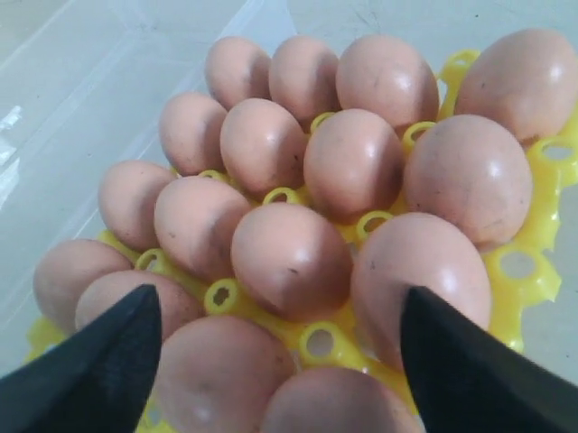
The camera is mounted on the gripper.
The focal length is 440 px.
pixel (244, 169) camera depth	20.7 cm
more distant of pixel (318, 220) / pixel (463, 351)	Pixel (318, 220)
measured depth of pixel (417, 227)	13.3 cm
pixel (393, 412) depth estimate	12.3 cm
